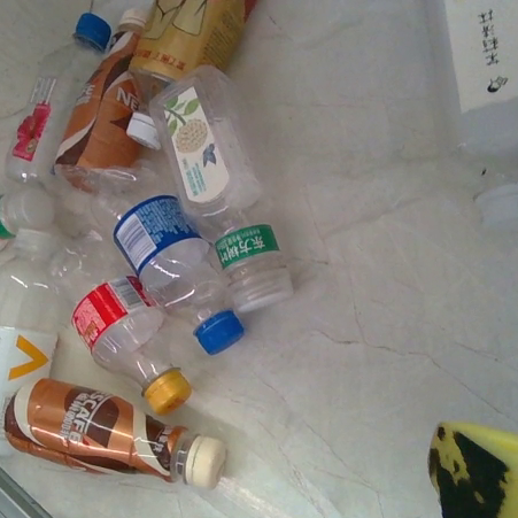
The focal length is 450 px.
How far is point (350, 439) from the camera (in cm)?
27.8
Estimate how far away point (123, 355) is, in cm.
31.0
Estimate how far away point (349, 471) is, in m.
0.28
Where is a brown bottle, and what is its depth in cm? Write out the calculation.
Location: (93, 431)
Endpoints: (5, 406), (222, 468)
Size in the image = √((222 - 5)² + (468 - 406)²) = 226 px
Actual size ≈ 16.7 cm
Depth = focal length · actual size / size in the image = 450 · 16.7 / 226 = 33.3 cm
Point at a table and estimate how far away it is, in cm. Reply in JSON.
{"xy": [386, 345], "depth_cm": 27.6}
